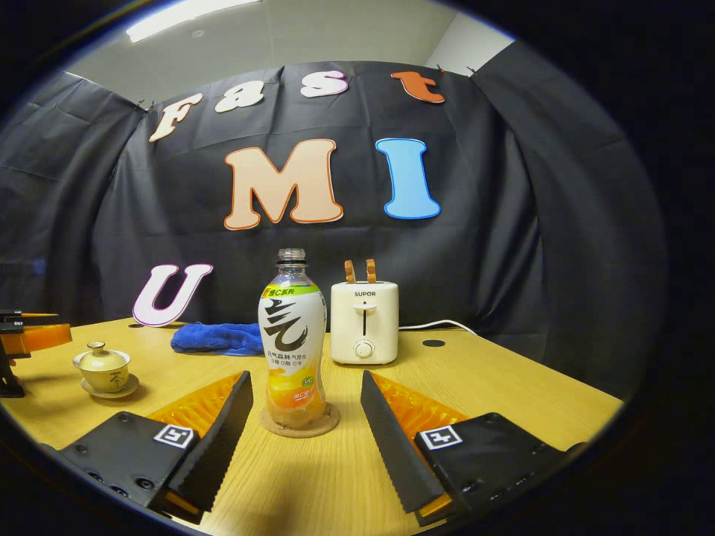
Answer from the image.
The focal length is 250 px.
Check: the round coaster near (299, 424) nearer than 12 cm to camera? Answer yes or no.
no
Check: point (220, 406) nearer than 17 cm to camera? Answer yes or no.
yes
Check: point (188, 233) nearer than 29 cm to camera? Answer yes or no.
no
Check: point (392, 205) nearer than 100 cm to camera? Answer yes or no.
yes
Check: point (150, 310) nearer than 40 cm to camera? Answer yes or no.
no
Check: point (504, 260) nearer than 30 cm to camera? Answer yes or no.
no
